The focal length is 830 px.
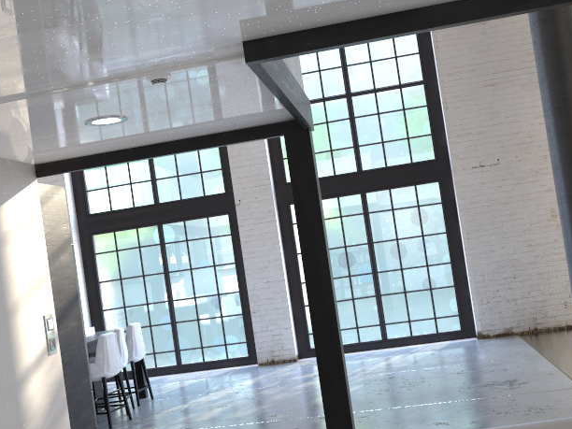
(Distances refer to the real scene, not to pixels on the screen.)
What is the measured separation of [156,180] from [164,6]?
31.8 feet

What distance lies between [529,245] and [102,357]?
593 centimetres

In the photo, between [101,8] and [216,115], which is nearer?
[101,8]

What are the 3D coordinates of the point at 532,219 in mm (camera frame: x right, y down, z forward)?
(3265, 65, 11133)

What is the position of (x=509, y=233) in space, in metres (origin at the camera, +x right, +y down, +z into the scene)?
(2.98, 0.25, 11.17)

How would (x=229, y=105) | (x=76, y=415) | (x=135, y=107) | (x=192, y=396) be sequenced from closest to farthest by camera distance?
1. (x=135, y=107)
2. (x=229, y=105)
3. (x=76, y=415)
4. (x=192, y=396)

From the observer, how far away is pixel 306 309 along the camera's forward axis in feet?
38.8

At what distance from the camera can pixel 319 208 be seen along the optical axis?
16.5ft

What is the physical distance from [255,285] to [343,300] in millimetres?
1266

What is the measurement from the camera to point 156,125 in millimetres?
4697

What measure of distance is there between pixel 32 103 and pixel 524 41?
8864 mm

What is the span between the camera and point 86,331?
31.1ft

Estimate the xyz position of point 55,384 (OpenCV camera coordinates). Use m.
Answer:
(-1.48, 1.09, 5.23)

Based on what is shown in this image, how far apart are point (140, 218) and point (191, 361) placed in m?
2.23

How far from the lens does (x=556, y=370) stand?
8.04 meters

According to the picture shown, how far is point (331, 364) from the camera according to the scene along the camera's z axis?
499cm

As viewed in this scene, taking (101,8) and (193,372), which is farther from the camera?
(193,372)

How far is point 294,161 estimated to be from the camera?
506 cm

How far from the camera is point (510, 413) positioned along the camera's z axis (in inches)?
254

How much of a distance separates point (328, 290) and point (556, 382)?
3.41 meters

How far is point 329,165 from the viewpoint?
11862 mm

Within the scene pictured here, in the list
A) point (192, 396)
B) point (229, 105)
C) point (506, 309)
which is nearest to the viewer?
point (229, 105)

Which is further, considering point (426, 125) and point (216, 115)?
point (426, 125)
